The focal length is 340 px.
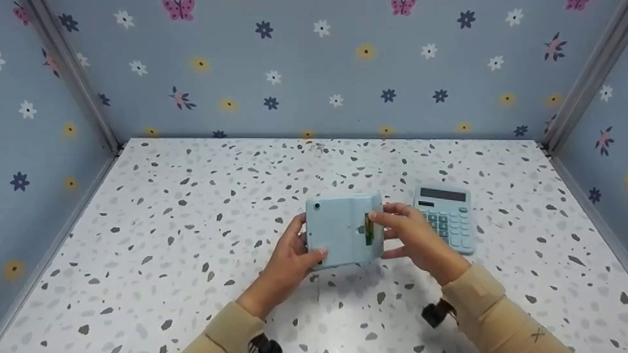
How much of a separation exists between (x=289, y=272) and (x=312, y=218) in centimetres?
9.0

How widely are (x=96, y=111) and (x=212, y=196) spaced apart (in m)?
0.376

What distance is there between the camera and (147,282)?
64.2 centimetres

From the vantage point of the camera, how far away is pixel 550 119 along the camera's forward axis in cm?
88.4

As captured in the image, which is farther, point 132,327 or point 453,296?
point 132,327

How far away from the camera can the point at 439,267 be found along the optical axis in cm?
48.5

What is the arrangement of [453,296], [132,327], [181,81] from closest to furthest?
[453,296]
[132,327]
[181,81]

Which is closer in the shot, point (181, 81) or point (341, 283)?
point (341, 283)

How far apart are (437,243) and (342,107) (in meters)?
0.477

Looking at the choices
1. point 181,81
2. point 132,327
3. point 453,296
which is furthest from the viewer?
point 181,81

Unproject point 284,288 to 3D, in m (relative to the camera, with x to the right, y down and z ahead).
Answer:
(-0.042, 0.165, 0.509)

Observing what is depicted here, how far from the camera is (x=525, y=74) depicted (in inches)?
31.28

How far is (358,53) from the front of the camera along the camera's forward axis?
0.767 m

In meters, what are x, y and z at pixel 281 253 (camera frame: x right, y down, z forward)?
(-0.049, 0.117, 0.525)

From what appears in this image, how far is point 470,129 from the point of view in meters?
0.913

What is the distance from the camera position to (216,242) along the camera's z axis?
69.8cm

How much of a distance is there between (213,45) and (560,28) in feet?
2.526

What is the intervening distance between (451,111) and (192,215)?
687 mm

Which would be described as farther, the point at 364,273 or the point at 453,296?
the point at 364,273

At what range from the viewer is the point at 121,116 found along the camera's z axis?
909 millimetres

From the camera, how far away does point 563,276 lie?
623mm

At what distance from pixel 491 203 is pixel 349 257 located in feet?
1.299

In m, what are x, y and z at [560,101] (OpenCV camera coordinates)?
(0.638, -0.193, 0.841)
